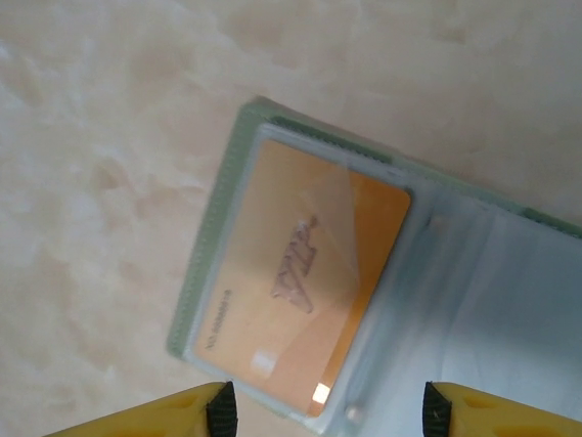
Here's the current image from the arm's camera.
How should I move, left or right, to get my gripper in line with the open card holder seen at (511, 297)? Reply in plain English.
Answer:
The answer is right.
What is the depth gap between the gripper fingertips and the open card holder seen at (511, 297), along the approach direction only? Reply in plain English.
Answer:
0.035 m.
